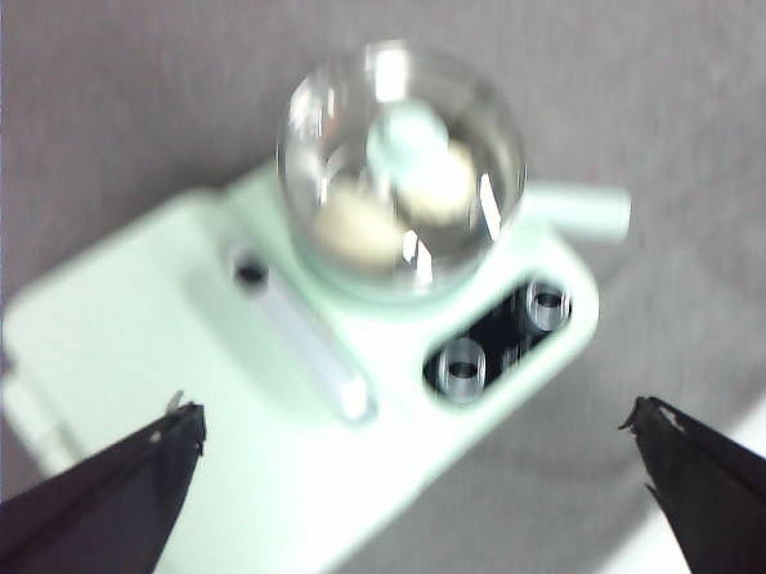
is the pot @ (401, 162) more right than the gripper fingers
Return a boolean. False
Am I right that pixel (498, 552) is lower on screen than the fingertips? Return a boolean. True.
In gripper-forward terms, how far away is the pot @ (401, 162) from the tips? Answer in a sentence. Along the gripper's pointing direction, the pot @ (401, 162) lies ahead of the fingertips by 0.227 m.
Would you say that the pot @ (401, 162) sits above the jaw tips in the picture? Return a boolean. True.
